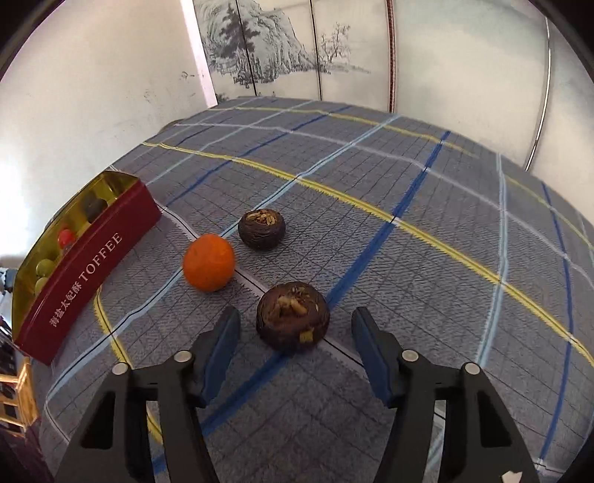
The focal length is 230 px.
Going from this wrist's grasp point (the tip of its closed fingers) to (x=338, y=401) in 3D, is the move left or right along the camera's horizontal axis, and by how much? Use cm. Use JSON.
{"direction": "right", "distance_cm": 2.0}

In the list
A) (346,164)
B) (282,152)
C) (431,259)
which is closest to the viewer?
(431,259)

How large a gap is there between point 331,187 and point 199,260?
136 mm

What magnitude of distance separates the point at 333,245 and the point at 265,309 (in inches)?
2.87

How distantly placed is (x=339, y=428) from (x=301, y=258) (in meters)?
0.111

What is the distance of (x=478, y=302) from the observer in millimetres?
115

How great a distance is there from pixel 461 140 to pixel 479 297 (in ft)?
1.037

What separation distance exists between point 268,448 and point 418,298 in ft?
0.399

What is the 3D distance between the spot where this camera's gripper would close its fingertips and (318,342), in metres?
0.023

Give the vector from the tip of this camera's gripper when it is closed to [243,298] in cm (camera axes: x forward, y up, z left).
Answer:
(1.2, 0.7, 3.4)

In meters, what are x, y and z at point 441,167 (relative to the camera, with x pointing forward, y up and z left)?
(0.221, 0.103, -0.175)

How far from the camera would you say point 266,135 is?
31.7 centimetres

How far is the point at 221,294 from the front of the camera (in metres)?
0.145

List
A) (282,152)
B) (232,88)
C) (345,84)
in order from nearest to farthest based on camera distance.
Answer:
(282,152) < (345,84) < (232,88)

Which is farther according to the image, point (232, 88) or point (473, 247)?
point (232, 88)

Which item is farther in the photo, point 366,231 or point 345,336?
point 366,231

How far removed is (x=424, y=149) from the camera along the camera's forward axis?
25.0 centimetres

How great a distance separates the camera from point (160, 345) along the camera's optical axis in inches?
4.83

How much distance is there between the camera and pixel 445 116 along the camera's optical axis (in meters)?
0.492

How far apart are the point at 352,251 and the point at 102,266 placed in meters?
0.226

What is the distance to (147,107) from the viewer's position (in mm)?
1135

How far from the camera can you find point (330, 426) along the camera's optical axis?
0.287ft

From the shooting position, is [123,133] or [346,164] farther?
[123,133]

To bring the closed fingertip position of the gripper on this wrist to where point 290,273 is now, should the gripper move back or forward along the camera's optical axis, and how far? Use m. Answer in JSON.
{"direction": "forward", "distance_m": 0.021}

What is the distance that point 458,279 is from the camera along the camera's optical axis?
12.9 cm

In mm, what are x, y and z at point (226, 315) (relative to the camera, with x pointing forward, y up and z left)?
(104, -30, 33)

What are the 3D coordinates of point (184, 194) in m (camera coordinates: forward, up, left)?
(0.234, 0.067, 0.128)
